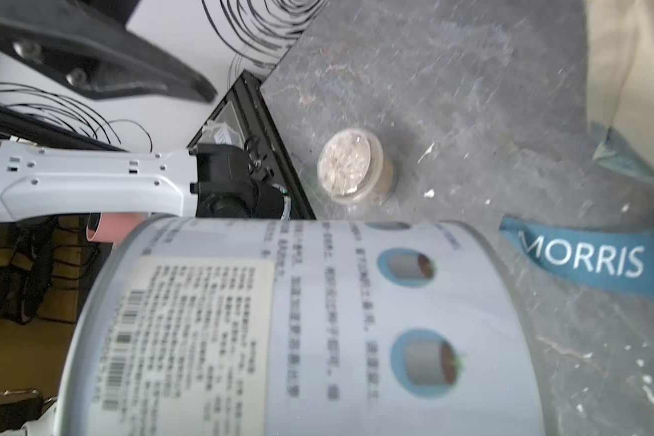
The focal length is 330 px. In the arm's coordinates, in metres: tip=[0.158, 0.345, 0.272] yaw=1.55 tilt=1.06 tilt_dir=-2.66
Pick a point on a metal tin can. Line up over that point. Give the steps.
Metal tin can: at (295, 353)
Spot straight below the gripper: (299, 376)
Offset right in the picture ≈ 0.028 m
Offset up in the picture ≈ 0.007 m
Picture right, in the arm's axes = (cos(yaw), sin(yaw)) = (cos(1.55), sin(1.55)) = (0.021, 1.000)
Picture up, in the arm's axes = (-sin(yaw), cos(yaw)) = (-1.000, 0.021)
Move = offset right × picture right + offset up × picture up = 0.028 × (0.021, 1.000) + 0.007 × (-1.000, 0.021) = (-0.006, 0.028) m
New position = tip + move = (0.158, 0.345) + (-0.006, 0.028) = (0.152, 0.373) m
Distance to move = √((-0.006)² + 0.028²) = 0.029 m
Lined up before the move (within 0.02 m)? 0.029 ≥ 0.02, so no
